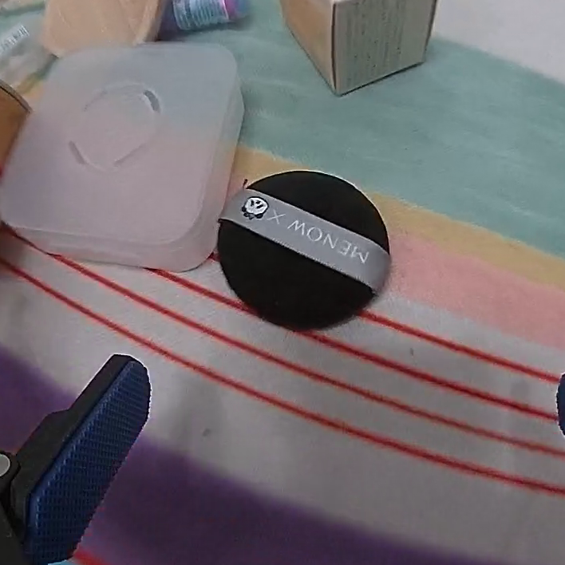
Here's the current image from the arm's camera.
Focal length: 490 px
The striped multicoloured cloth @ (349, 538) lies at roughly 12.8 centimeters from the camera.
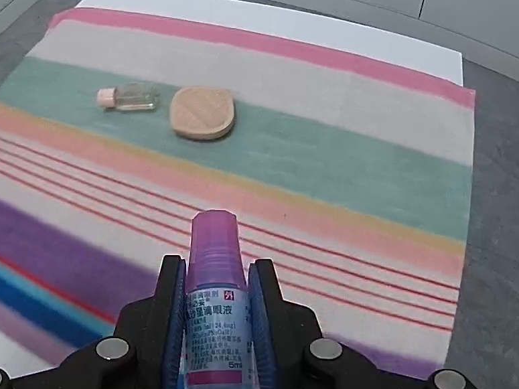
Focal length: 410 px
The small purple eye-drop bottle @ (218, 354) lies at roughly 9.5 centimeters from the camera.
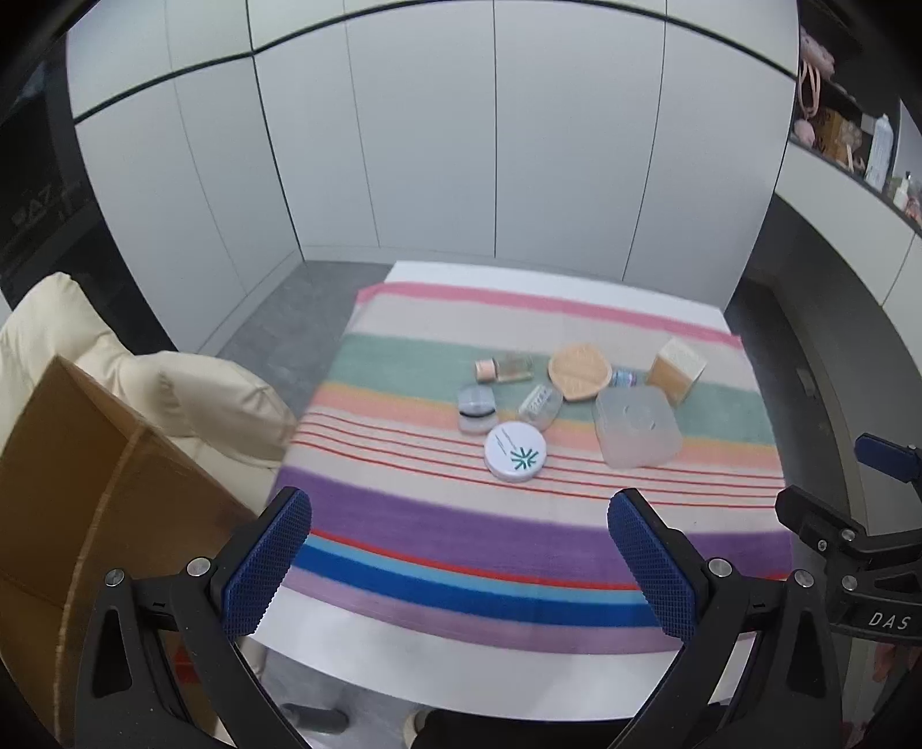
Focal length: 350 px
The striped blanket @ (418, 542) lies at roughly 27.1 centimeters from the camera.
